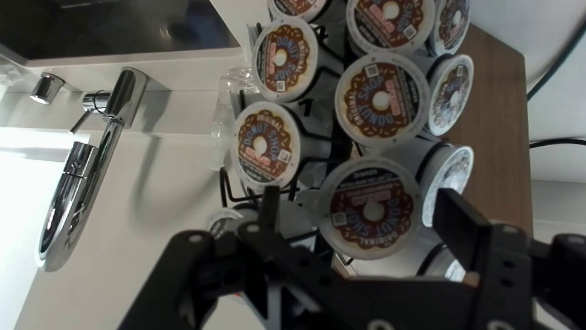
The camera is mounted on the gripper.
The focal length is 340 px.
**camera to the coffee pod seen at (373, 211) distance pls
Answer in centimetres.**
Approximately 15.9 cm.

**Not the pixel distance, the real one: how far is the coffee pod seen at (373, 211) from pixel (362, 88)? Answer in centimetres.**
Approximately 6.5 cm.

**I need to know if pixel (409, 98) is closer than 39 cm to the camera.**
Yes.

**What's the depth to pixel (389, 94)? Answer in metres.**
Approximately 0.178 m.

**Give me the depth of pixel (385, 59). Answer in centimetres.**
Approximately 17.8 cm.

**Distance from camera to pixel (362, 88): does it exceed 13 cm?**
Yes.

